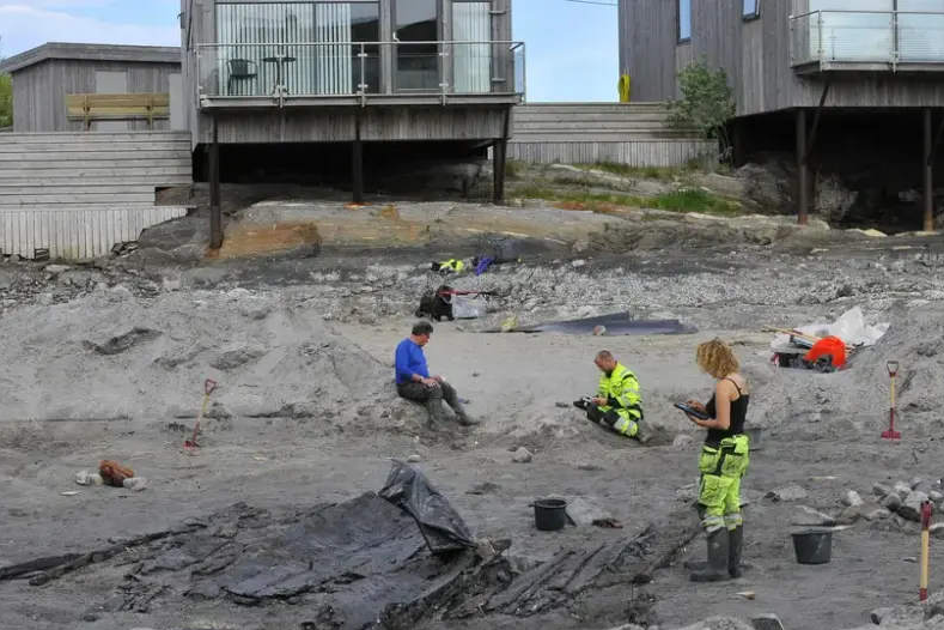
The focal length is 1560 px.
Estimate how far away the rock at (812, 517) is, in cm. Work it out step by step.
Edges: (790, 520), (835, 521)
Physical span ~ 36.9 cm
Span in pixels = sqrt((835 - 790)**2 + (521 - 520)**2) = 45 px
Distance = focal length * physical span / span in pixels = 1560 * 36.9 / 45 = 1279.2 cm
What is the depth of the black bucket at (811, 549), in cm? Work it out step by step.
Edges: (793, 545), (832, 545)
Physical span ~ 29.0 cm
Span in pixels = 832 - 793 = 39 px
Distance = focal length * physical span / span in pixels = 1560 * 29.0 / 39 = 1160.0 cm
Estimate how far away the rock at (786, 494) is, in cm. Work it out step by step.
Edges: (766, 497), (806, 490)
Physical span ~ 35.7 cm
Span in pixels = sqrt((806 - 766)**2 + (497 - 490)**2) = 41 px
Distance = focal length * physical span / span in pixels = 1560 * 35.7 / 41 = 1358.3 cm
